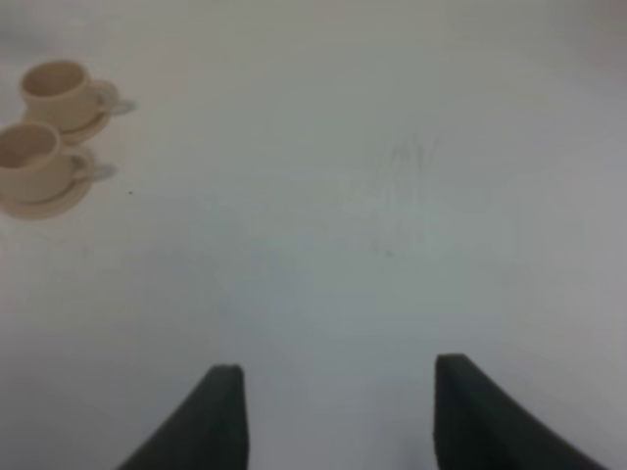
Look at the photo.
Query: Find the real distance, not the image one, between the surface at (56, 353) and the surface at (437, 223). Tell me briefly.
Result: Approximately 0.266 meters.
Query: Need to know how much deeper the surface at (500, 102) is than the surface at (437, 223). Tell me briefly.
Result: About 0.087 meters.
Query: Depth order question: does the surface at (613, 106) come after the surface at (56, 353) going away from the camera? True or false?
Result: true
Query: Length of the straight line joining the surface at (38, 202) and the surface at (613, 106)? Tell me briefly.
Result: Roughly 0.468 meters in a straight line.
